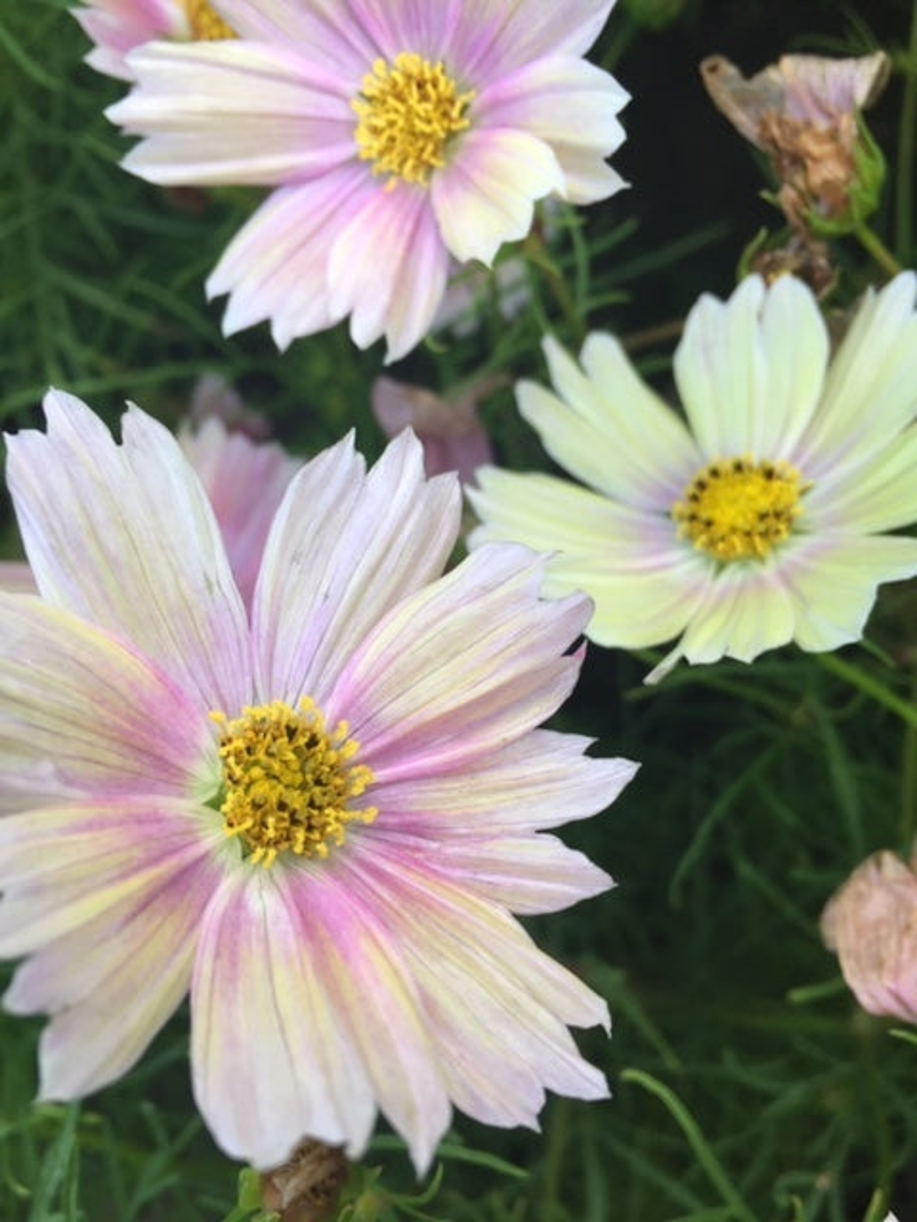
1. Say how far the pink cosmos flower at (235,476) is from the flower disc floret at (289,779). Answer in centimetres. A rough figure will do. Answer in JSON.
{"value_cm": 7}
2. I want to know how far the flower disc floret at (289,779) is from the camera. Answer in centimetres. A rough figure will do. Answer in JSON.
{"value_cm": 24}
